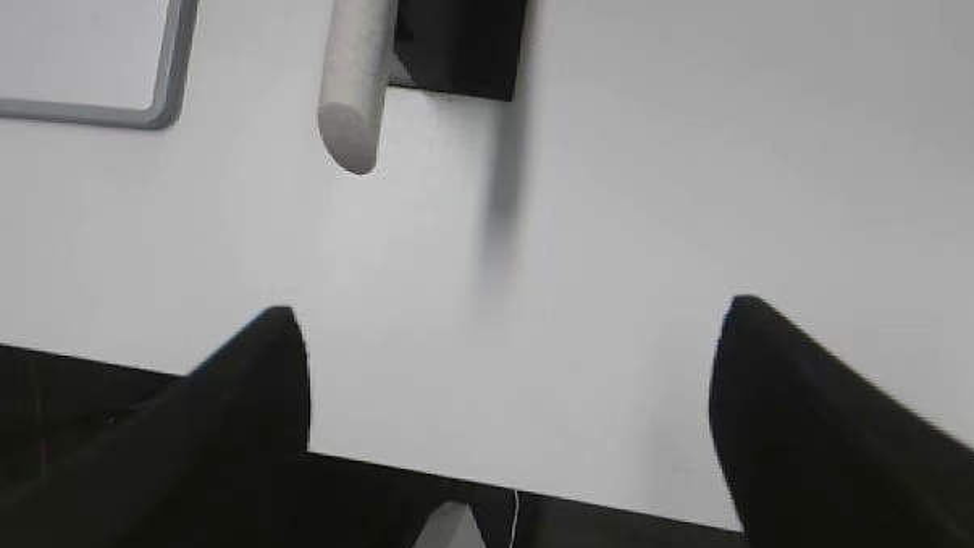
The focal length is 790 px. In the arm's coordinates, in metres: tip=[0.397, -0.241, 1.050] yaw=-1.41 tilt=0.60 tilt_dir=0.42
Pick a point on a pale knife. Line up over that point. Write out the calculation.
Pale knife: at (364, 23)
Spot straight below the gripper: (600, 335)
Error right in the image: about -0.069 m
Error up in the image: about 0.106 m
Image right, in the arm's axes = (cos(yaw), sin(yaw)) = (cos(-1.41), sin(-1.41)) = (0.160, -0.987)
Image up, in the arm's axes = (-sin(yaw), cos(yaw)) = (0.987, 0.160)
Move = error right * image right + error up * image up = -0.069 * (0.160, -0.987) + 0.106 * (0.987, 0.160) = (0.094, 0.085) m
Goal = tip + move = (0.397, -0.241) + (0.094, 0.085) = (0.491, -0.156) m
Length of the move = sqrt(0.094^2 + 0.085^2) = 0.127 m
Already lined up (within 0.02 m)? 0.127 >= 0.02, so no
